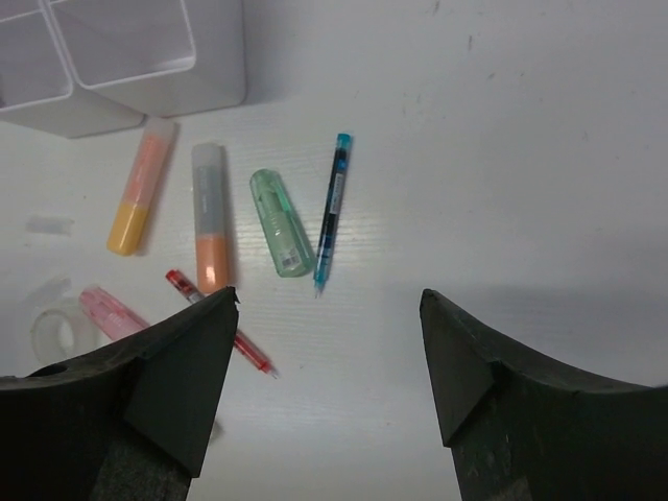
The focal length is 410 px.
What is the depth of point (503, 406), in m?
0.07
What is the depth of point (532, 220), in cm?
27.6
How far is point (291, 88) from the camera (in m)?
0.32
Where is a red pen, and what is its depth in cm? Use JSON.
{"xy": [177, 279], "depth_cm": 33.1}
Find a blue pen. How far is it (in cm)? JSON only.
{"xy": [344, 141], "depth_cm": 30.0}
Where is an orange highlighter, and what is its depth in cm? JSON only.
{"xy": [126, 232], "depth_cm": 33.0}
